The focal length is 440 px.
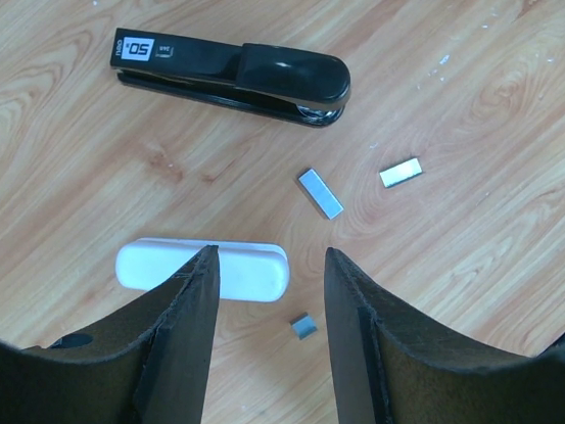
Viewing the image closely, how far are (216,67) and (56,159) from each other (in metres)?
0.131

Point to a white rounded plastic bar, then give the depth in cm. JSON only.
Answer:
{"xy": [242, 273], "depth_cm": 25.5}

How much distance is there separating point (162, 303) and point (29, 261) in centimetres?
25.1

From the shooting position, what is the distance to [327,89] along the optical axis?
24.4 cm

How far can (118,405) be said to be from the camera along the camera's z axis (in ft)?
0.171

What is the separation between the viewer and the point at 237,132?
0.302 metres

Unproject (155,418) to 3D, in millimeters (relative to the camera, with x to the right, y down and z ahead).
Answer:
(-19, 31, 67)

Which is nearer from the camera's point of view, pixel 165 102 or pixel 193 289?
pixel 193 289

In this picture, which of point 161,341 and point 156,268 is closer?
point 161,341

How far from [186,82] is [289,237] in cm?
12.4

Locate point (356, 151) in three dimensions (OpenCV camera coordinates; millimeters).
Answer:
(51, -42, 310)

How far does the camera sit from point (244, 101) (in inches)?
11.46

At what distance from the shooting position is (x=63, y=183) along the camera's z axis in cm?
29.5

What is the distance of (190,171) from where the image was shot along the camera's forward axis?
301 millimetres

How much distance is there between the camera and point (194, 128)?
30.0 cm

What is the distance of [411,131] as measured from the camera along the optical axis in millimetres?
312

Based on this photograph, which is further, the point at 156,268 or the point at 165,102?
the point at 165,102

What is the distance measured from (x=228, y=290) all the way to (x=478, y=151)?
0.202 m
